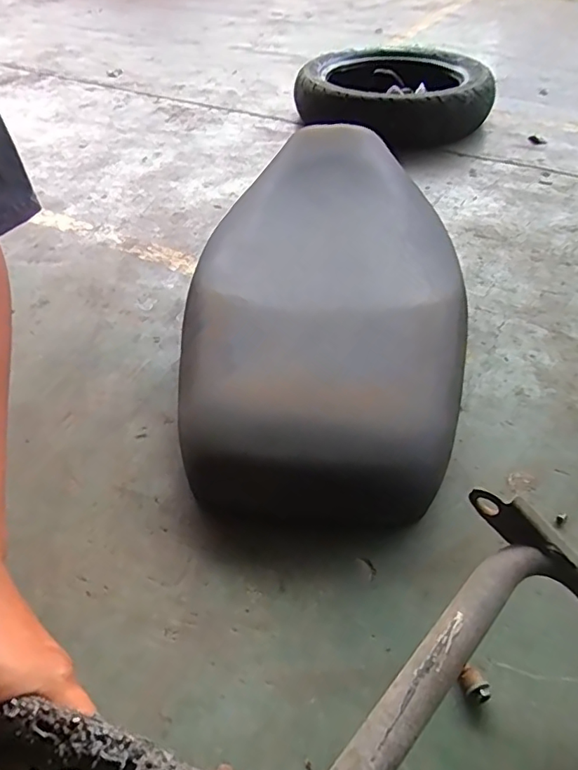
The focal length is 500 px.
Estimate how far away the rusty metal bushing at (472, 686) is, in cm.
37.5
